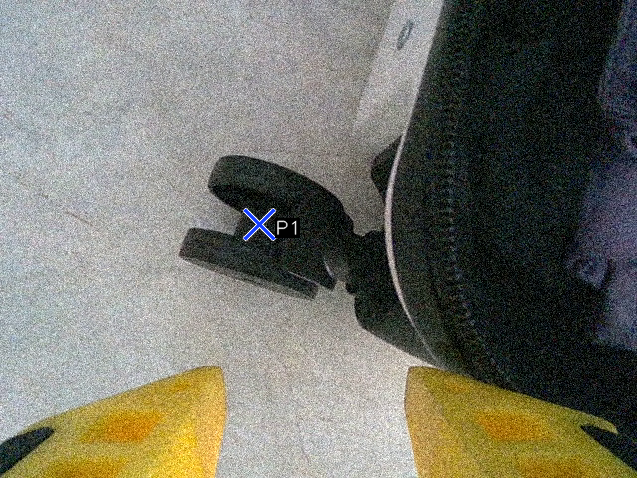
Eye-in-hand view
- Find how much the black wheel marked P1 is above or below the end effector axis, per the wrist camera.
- up 18 mm
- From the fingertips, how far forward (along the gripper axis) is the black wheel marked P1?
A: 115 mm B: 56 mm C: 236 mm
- B: 56 mm
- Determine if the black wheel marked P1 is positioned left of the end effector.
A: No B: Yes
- B: Yes
